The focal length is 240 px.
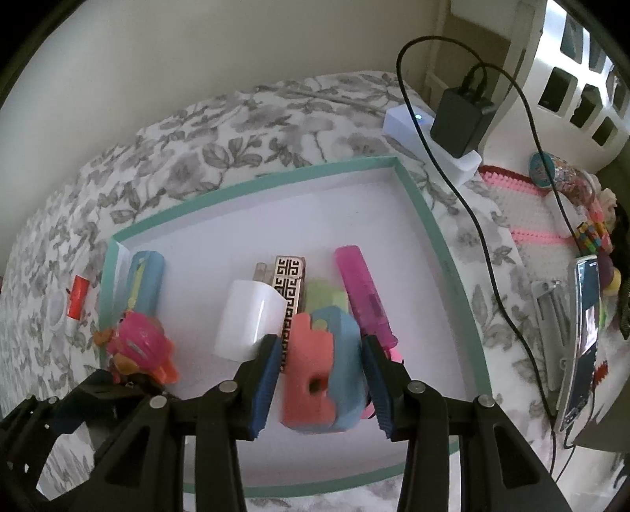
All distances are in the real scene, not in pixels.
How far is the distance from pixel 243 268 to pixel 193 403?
127mm

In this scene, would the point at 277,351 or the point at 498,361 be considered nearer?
the point at 277,351

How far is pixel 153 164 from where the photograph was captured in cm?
24.9

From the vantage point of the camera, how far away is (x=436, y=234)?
6.38 inches

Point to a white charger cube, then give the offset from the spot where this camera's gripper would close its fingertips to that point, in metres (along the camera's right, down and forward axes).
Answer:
(252, 315), offset (-0.034, -0.018, -0.016)

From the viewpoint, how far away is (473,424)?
0.192ft

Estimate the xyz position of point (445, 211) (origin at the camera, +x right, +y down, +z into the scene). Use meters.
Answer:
(0.117, -0.062, 0.198)

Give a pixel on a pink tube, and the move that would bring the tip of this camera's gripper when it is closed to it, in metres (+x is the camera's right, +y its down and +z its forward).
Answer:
[362,291], offset (0.026, -0.027, 0.024)

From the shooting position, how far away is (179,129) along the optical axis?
0.899 ft

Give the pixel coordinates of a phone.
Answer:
(582,338)

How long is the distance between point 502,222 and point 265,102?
0.340 meters

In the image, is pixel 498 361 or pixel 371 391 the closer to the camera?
pixel 371 391

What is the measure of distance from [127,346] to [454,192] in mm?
276

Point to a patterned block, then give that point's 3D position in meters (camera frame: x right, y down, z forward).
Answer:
(289, 284), at (-0.020, 0.004, 0.161)

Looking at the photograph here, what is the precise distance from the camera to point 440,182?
0.210 m

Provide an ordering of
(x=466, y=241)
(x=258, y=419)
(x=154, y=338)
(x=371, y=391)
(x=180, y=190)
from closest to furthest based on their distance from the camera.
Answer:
(x=258, y=419), (x=371, y=391), (x=154, y=338), (x=466, y=241), (x=180, y=190)

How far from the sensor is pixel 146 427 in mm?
50

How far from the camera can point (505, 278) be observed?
17.2 centimetres

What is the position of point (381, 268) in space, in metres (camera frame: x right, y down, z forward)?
(0.047, -0.007, 0.179)

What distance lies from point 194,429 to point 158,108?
0.529 m

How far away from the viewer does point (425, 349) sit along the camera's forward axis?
0.510 ft
